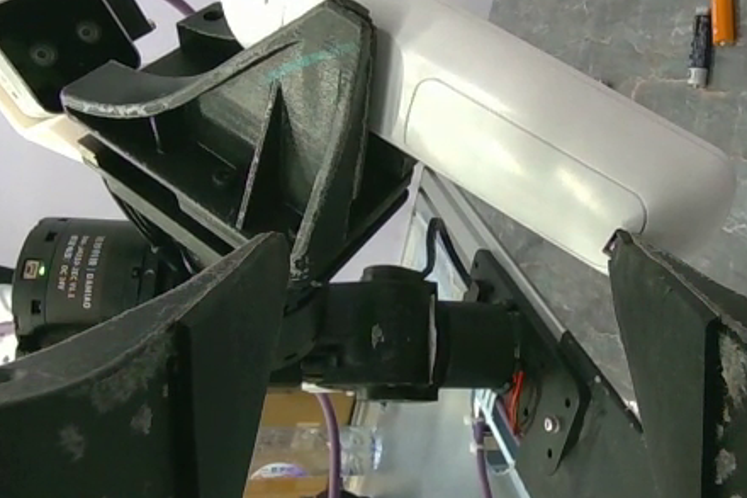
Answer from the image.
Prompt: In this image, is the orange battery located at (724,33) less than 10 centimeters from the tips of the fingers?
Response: no

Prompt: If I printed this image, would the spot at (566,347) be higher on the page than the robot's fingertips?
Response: no

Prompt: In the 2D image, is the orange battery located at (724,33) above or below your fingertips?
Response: above

